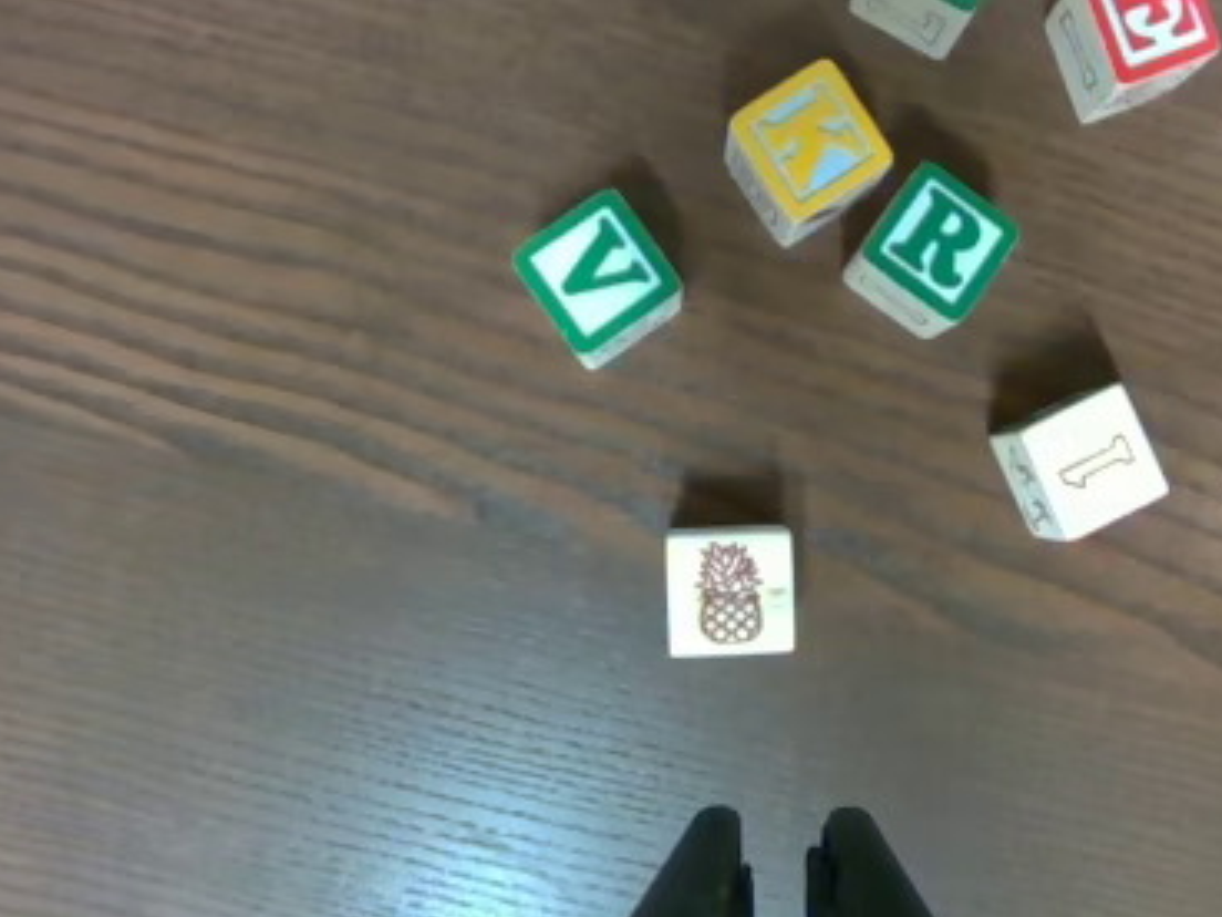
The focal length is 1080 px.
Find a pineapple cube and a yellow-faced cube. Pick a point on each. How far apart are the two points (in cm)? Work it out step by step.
Pineapple cube: at (732, 566), depth: about 25.8 cm
Yellow-faced cube: at (811, 157), depth: about 25.8 cm
Gap across the image: about 9.9 cm
Depth gap = 25.8 - 25.8 = 0.0 cm
Distance = sqrt(gap across the image^2 + depth gap^2) = sqrt(9.9^2 + 0.0^2) = 9.9 cm
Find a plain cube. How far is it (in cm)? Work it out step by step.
Position in the image: (1077, 453)
Opposite edges: (1016, 495), (1144, 438)
Apparent size = sqrt((1144 - 1016)^2 + (495 - 438)^2) = 140 px
Physical size: about 3.4 cm
Depth = focal length * physical size / apparent size = 1080 * 3.4 / 140 = 26.2 cm
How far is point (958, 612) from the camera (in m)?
0.294
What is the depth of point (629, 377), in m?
0.286
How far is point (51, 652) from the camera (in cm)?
27.3
